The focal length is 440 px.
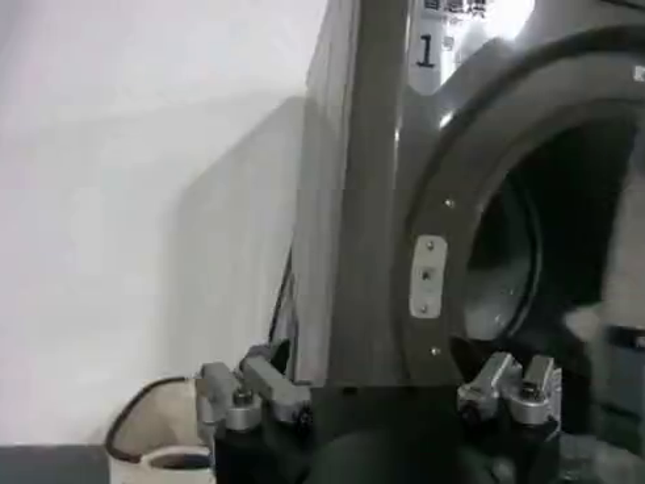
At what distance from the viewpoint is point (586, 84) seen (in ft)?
1.40

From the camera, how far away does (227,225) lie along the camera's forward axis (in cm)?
106.7

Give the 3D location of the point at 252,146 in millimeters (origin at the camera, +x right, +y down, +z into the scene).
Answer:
(-167, -231, 1076)

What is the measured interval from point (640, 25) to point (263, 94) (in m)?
0.82

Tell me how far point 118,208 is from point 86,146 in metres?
0.16

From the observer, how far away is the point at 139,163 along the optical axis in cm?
104.8

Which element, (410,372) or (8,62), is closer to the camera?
(410,372)

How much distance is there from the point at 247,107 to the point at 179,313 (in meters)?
0.52

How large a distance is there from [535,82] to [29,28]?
3.639 ft

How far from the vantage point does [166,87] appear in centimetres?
105.6

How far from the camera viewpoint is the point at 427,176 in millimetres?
408

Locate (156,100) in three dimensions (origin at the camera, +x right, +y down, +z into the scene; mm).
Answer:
(-386, -332, 1054)

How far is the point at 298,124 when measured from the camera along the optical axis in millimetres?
1090

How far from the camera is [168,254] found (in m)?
1.05

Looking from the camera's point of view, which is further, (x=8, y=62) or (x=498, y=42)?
(x=8, y=62)

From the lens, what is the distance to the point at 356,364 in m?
0.41

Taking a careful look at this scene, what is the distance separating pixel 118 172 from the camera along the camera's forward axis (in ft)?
3.42

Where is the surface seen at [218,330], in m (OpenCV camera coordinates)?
(-0.246, 0.213, 1.060)

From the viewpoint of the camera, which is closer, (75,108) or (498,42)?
(498,42)

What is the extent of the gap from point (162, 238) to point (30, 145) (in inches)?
13.73

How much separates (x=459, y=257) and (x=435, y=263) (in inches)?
1.02
